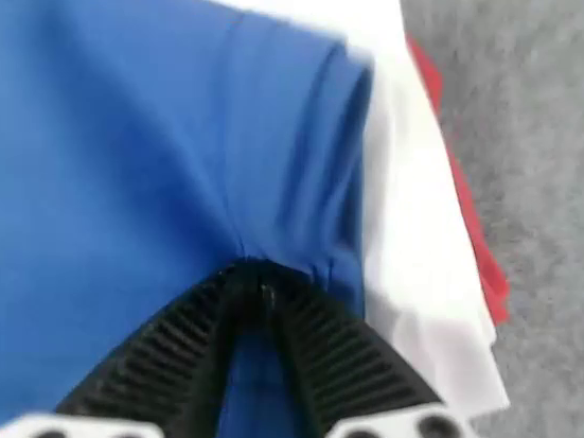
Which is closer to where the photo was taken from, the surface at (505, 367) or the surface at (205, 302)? surface at (205, 302)
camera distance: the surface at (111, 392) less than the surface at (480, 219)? Yes.
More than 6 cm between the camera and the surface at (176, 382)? Yes.
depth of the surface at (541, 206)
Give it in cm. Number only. 17.4
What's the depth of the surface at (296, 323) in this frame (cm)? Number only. 10.7
